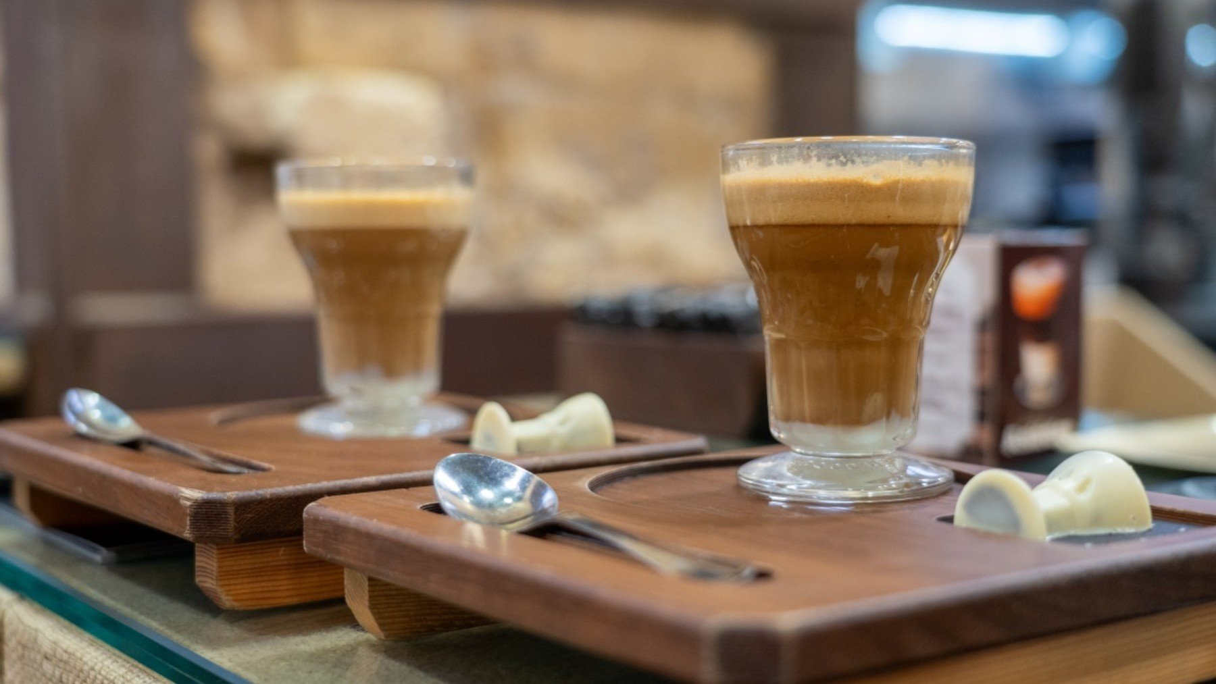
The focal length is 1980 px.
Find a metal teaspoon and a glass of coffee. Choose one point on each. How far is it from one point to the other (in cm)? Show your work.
Metal teaspoon: pixel (539, 509), depth: about 49.2 cm
Glass of coffee: pixel (846, 300), depth: about 55.0 cm
Offset across the image: about 9.9 cm
Depth offset = 55.0 - 49.2 = 5.8 cm
Total distance = sqrt(offset across the image^2 + depth offset^2) = sqrt(9.9^2 + 5.8^2) = 11.5 cm
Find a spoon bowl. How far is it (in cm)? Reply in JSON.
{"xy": [492, 492], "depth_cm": 49.8}
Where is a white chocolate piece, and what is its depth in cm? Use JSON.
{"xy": [1059, 500], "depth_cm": 49.8}
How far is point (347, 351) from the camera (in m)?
0.72
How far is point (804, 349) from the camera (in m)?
0.56
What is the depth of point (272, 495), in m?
0.54
